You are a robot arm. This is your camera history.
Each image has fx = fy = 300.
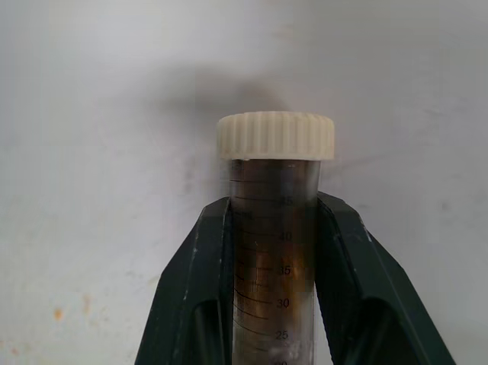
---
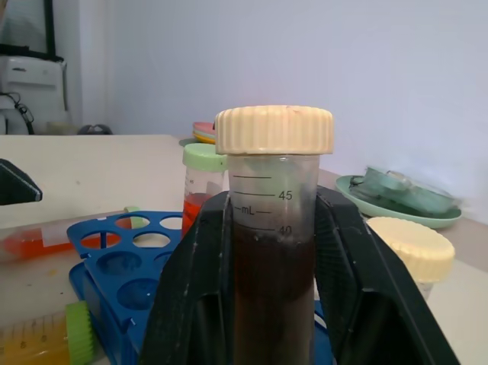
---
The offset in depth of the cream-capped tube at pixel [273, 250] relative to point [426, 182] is -45.6 cm.
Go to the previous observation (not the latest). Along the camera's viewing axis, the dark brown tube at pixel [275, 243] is 7.9 cm out.
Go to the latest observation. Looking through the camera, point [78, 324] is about 16.3 cm away.
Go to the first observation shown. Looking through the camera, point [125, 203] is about 11.3 cm away.
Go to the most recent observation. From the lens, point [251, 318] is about 8.4 cm away.
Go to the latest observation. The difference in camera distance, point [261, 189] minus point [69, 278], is -15.0 cm.
